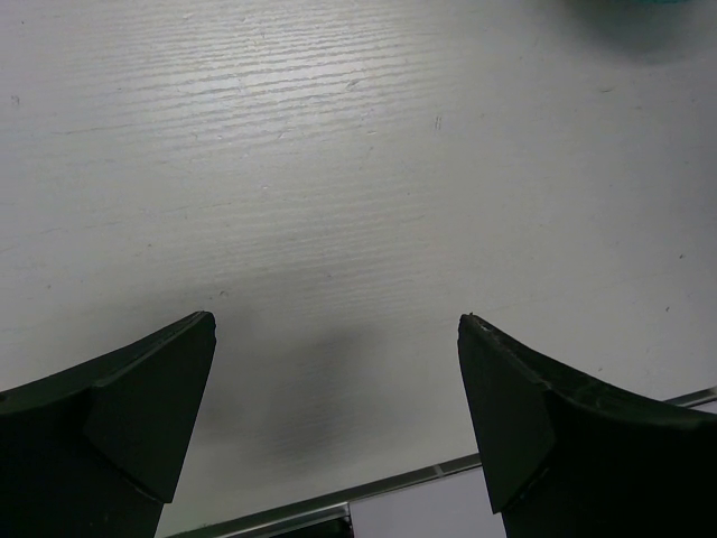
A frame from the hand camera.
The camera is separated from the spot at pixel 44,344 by 21 cm.
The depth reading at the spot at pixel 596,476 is 6 cm.
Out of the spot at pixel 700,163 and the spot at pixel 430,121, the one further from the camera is the spot at pixel 700,163.
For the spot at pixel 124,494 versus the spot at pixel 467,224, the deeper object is the spot at pixel 467,224.
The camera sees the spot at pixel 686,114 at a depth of 26 cm.
